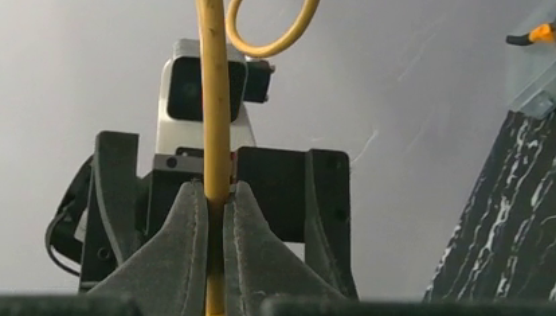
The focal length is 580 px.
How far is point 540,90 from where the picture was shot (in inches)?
25.90

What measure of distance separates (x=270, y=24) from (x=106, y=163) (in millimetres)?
540

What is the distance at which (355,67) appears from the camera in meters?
0.80

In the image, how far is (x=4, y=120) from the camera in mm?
751

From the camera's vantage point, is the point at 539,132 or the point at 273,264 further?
the point at 539,132

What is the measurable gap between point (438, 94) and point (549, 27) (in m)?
0.19

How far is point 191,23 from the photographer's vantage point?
30.15 inches

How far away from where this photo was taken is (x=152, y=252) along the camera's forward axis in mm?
97

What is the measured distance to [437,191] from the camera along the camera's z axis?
808 mm

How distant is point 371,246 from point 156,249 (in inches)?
28.69

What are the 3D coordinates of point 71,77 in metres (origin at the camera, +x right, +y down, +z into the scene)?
(-0.278, -0.108, 0.756)

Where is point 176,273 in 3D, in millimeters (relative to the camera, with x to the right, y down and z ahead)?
(-16, 17, 88)

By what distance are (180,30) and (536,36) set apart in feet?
1.41

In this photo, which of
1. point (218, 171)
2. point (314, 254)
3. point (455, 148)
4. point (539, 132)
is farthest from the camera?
point (455, 148)

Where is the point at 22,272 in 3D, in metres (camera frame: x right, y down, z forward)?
(-0.345, 0.153, 0.763)

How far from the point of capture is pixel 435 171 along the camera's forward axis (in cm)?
80.8

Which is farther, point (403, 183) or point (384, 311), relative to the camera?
point (403, 183)

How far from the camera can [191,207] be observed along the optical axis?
0.12 metres

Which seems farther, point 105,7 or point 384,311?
point 105,7

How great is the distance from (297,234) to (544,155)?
0.44m

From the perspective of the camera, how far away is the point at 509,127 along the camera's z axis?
29.93 inches

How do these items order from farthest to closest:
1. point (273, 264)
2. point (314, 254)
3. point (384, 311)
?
point (314, 254)
point (273, 264)
point (384, 311)

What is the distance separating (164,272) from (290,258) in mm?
21
